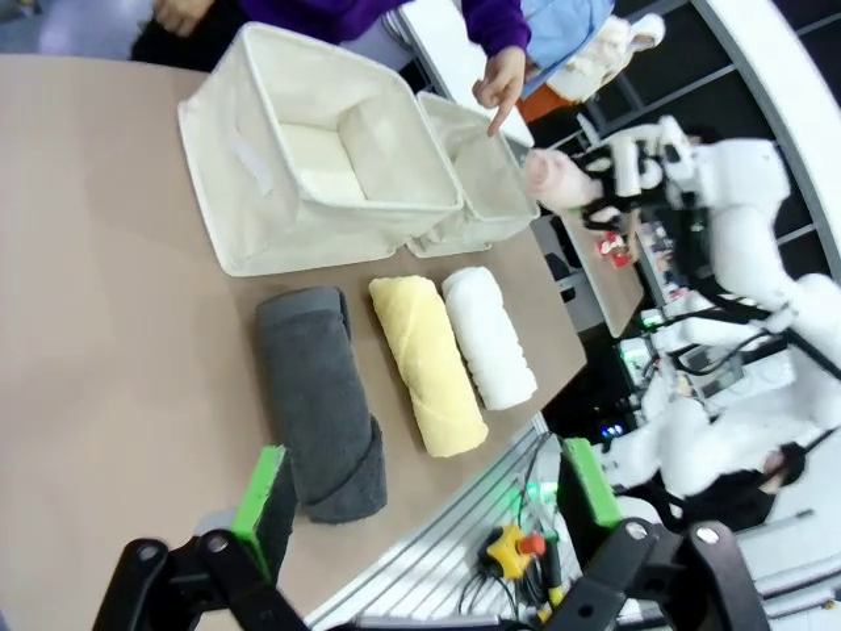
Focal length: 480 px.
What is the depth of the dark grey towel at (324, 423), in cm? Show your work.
Physical span ~ 20.0 cm
Opposite edges: (290, 293), (351, 520)
Span in the image = sqrt((351 - 290)**2 + (520 - 293)**2) = 235 px
Distance from the camera = focal length * physical span / span in the image = 480 * 20.0 / 235 = 40.9 cm
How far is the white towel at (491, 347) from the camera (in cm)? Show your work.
Physical span ~ 20.6 cm
Opposite edges: (461, 271), (514, 405)
Span in the image = sqrt((514 - 461)**2 + (405 - 271)**2) = 144 px
Distance from the camera = focal length * physical span / span in the image = 480 * 20.6 / 144 = 68.7 cm
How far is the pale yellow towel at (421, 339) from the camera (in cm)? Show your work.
Physical span ~ 21.3 cm
Opposite edges: (398, 278), (463, 451)
Span in the image = sqrt((463 - 398)**2 + (451 - 278)**2) = 185 px
Distance from the camera = focal length * physical span / span in the image = 480 * 21.3 / 185 = 55.3 cm
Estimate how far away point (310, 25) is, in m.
0.669
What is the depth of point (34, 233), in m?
0.288
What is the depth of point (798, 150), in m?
2.952
